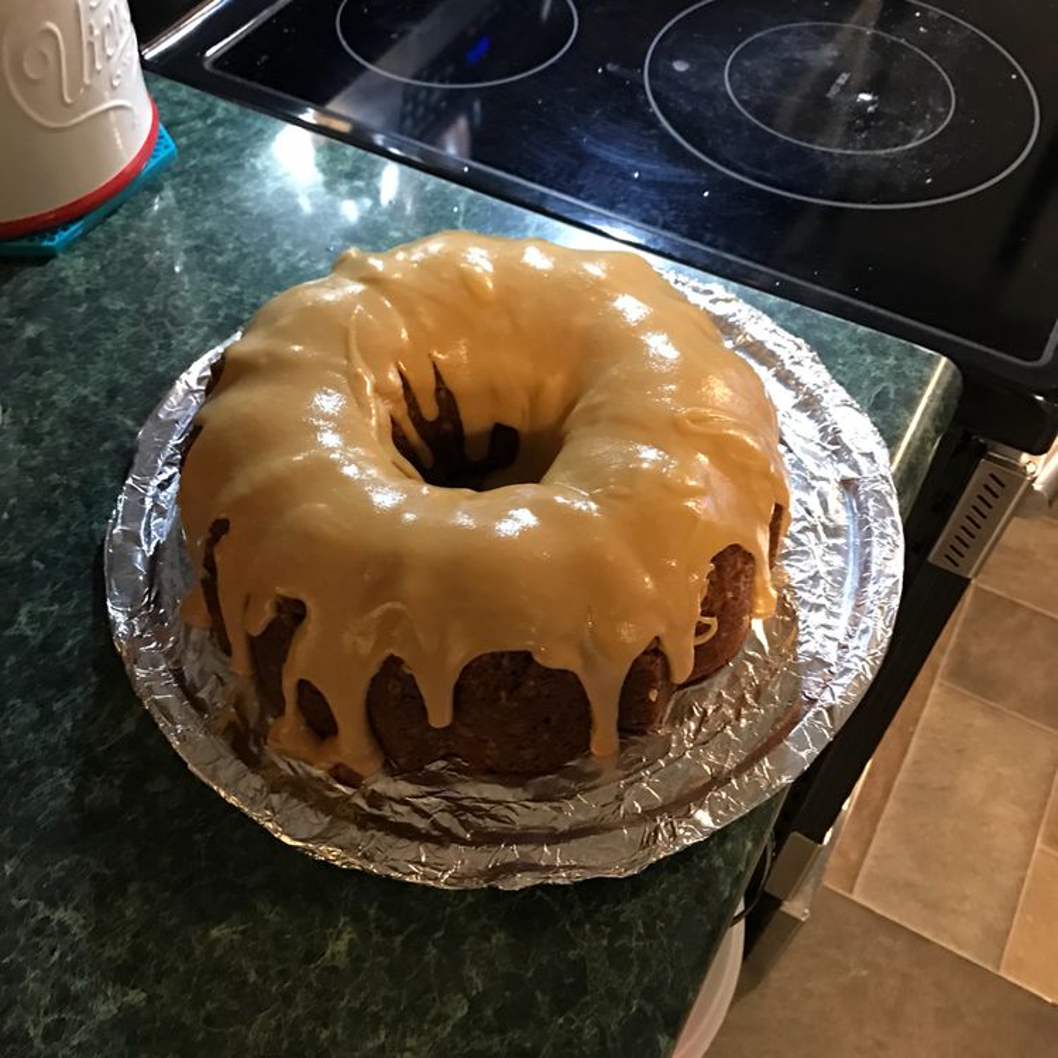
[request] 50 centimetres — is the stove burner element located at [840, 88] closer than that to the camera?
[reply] no
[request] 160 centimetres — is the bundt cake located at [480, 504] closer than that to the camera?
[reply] yes
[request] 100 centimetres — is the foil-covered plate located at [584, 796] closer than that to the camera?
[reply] yes
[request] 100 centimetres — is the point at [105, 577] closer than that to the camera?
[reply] yes
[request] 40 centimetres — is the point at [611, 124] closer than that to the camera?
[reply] no
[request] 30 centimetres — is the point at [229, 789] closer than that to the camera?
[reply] no
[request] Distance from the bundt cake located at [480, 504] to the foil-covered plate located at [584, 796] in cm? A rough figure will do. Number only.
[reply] 13
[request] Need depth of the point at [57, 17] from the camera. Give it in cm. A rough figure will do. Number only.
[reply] 83
